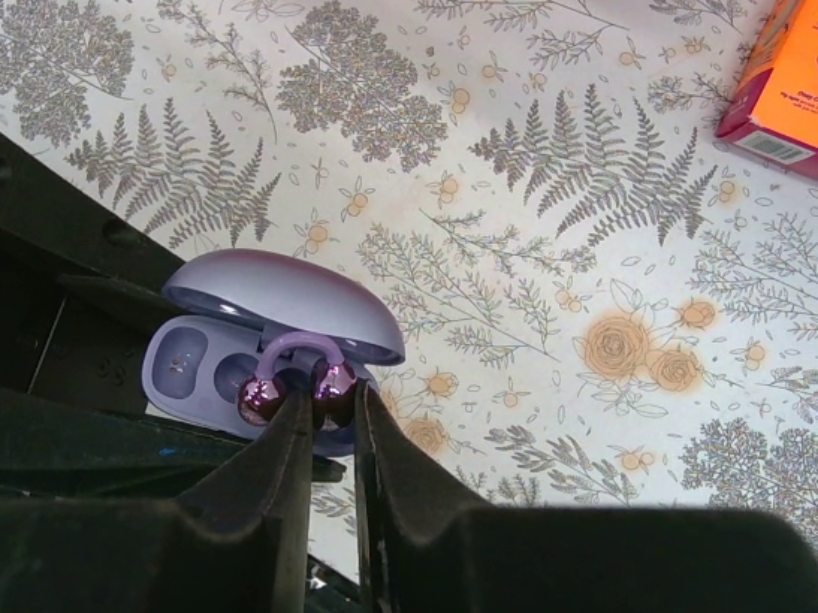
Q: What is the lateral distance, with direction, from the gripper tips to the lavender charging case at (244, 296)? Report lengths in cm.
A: 2.1 left
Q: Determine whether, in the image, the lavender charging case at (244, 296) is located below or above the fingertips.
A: above
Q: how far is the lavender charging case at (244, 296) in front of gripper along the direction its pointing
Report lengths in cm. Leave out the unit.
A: 1.3
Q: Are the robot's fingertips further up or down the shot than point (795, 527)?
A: up
